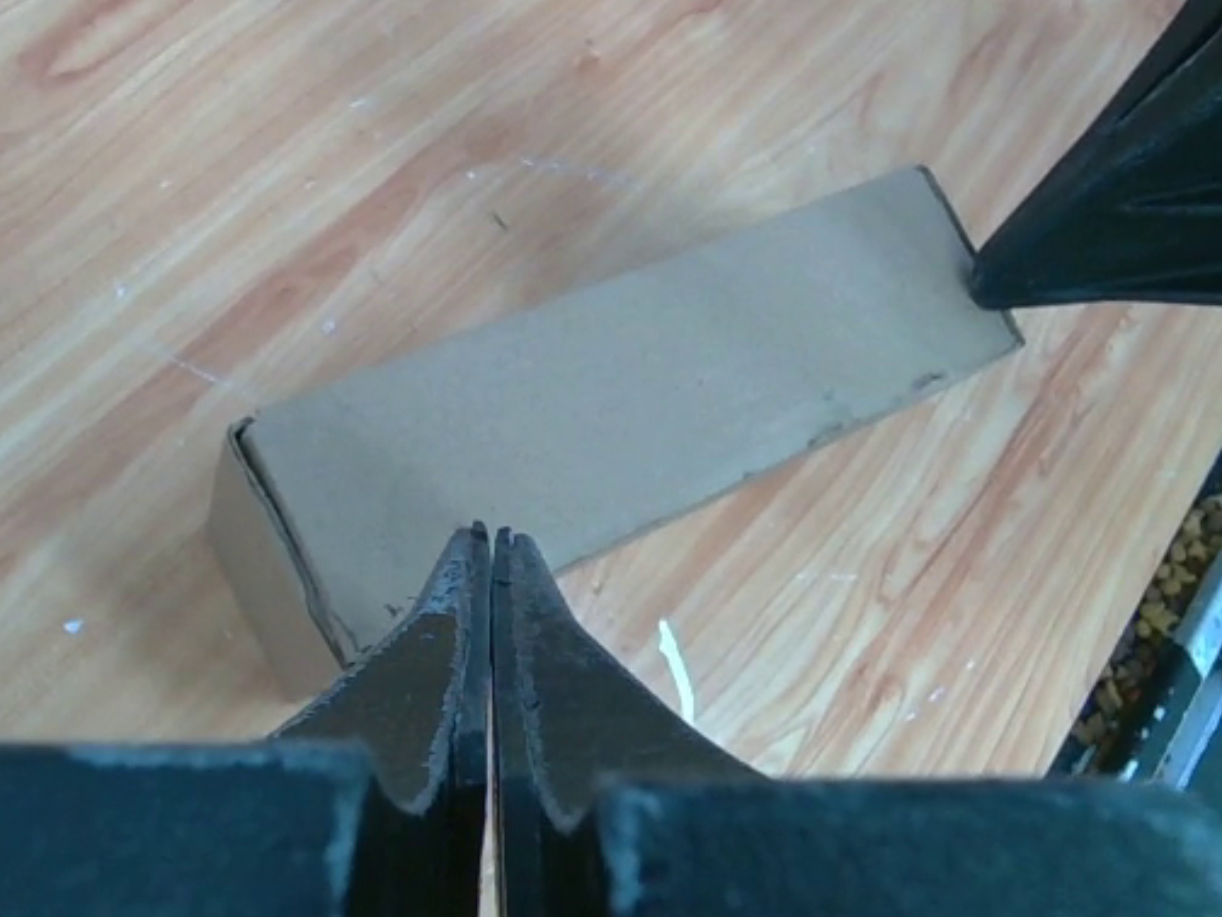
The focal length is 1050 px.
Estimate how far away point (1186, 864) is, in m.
0.032
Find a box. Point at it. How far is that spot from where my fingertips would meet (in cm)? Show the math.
Where the fingertips would meet: at (493, 552), depth ~ 14.9 cm
Box: at (573, 420), depth ~ 20.4 cm
Forward = object depth - fingertip depth = 20.4 - 14.9 = 5.5 cm
Right of the fingertips ~ 1.5 cm
Down from the fingertips ~ -1.9 cm
Distance = sqrt(forward**2 + right**2 + down**2) = sqrt(5.5**2 + 1.5**2 + (-1.9)**2) = 6.0 cm
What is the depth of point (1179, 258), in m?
0.222
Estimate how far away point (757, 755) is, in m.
0.296
